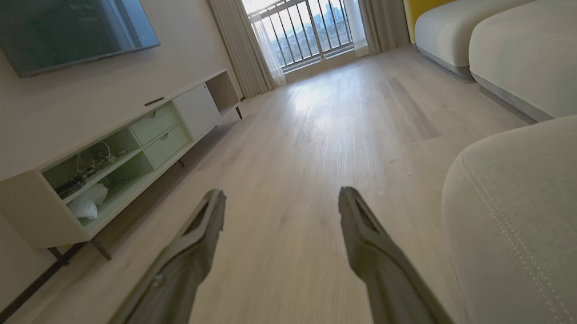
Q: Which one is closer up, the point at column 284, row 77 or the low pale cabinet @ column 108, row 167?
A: the low pale cabinet @ column 108, row 167
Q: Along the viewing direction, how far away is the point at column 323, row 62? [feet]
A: about 11.6 ft
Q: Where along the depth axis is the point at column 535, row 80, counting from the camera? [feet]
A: about 3.0 ft
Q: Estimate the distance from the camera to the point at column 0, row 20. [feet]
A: about 3.9 ft
